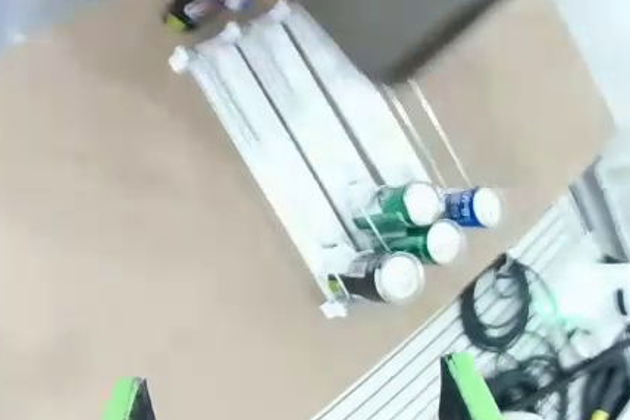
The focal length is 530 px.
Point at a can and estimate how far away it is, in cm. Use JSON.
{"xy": [389, 278], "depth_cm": 54.3}
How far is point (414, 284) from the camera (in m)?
0.553
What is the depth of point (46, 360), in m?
0.536
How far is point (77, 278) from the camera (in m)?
0.560
